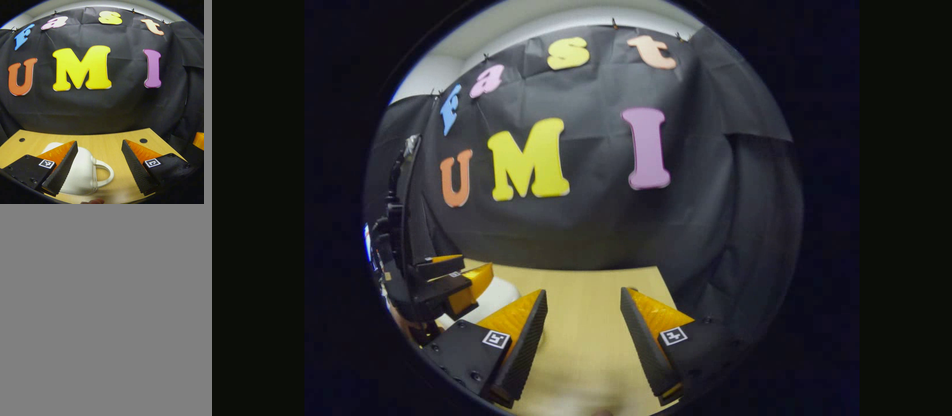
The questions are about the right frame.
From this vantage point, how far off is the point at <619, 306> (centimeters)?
52.1 cm

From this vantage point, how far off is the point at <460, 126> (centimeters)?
66.0 cm

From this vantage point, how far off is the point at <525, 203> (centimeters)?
68.6 cm

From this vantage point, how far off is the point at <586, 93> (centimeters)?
54.5 cm

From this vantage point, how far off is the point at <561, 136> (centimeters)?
59.5 cm

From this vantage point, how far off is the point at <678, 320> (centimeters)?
8.1 cm

